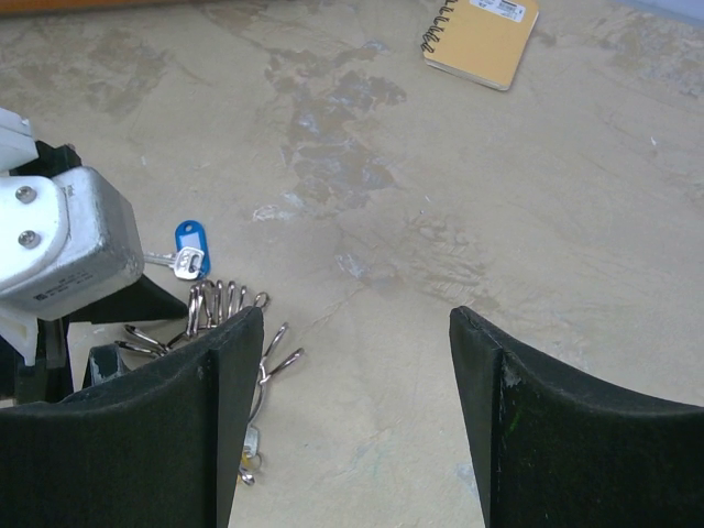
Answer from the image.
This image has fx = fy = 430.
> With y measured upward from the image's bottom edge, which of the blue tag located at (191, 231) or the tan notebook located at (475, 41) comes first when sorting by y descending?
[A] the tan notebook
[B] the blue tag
A
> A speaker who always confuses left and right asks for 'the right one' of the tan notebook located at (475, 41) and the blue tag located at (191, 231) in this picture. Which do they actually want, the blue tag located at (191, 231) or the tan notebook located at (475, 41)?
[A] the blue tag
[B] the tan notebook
A
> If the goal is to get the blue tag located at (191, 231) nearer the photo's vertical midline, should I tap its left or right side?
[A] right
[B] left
B
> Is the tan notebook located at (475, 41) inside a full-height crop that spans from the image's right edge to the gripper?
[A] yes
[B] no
A
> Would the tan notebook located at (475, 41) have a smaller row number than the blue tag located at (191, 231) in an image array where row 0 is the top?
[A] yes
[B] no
A
